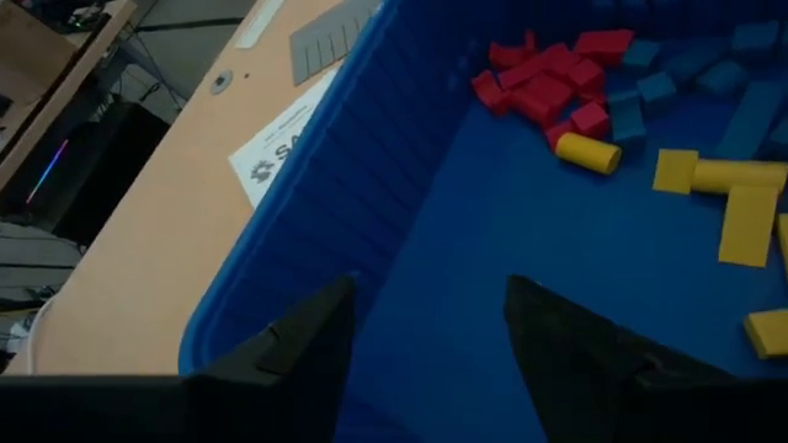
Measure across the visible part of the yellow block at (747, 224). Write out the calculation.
Real size ≈ 6.7 cm
Endpoints: (740, 263), (755, 186)
Apparent size = √((755 − 740)² + (263 − 186)²) = 78 px
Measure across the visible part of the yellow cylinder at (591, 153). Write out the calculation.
Real size ≈ 6.3 cm
Endpoints: (558, 143), (616, 162)
Apparent size = √((616 − 558)² + (162 − 143)²) = 61 px
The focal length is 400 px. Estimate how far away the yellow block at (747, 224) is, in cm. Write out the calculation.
Depth = focal length × real size / apparent size = 400 × 6.7 / 78 = 34.4 cm
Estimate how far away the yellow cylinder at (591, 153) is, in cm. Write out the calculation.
Depth = focal length × real size / apparent size = 400 × 6.3 / 61 = 41.3 cm
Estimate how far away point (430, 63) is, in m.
0.469
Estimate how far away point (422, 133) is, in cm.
49.5
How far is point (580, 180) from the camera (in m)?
0.444
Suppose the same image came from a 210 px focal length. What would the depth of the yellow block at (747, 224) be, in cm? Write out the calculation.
Depth = focal length × real size / apparent size = 210 × 6.7 / 78 = 18.0 cm
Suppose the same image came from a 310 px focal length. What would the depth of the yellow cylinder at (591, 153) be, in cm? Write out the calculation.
Depth = focal length × real size / apparent size = 310 × 6.3 / 61 = 32.0 cm
